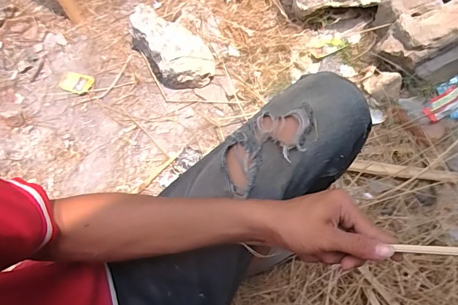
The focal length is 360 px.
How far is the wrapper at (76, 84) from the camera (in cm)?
111.0
